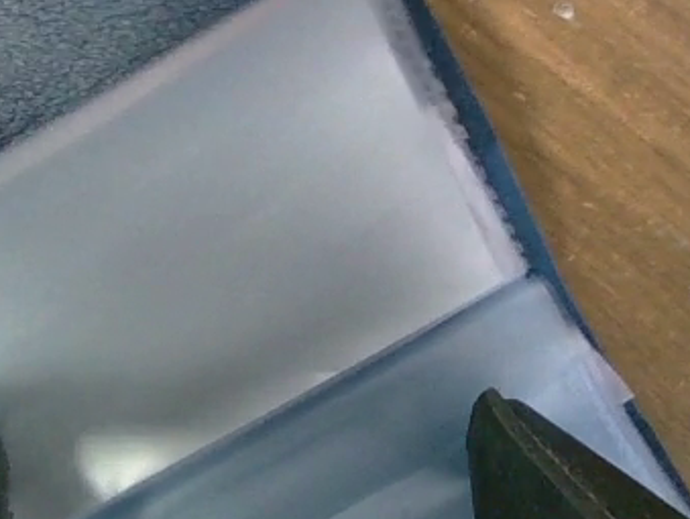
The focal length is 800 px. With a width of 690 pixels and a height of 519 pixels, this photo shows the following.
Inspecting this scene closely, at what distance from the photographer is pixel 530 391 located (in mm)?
111

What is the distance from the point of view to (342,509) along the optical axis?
0.112 metres

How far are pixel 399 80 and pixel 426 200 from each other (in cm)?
1.6

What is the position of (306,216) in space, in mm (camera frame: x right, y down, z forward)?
(-5, -6, 104)

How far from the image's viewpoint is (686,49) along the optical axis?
0.106 m

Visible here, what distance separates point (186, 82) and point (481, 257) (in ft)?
0.146

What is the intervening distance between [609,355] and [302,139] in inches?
1.94

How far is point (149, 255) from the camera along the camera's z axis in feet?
0.335

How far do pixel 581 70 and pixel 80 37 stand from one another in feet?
0.212

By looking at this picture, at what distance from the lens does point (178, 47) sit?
0.322 feet

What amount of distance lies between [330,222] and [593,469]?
42mm

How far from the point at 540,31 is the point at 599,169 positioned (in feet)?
0.064

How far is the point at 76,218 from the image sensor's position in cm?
10.0

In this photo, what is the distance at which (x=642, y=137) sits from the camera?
107 mm

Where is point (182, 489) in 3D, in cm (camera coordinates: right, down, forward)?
(-2.2, 3.1, 10.9)

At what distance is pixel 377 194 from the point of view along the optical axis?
0.104 meters

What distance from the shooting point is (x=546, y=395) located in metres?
0.112

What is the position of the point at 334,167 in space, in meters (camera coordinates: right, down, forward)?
(-0.001, -0.012, 0.103)
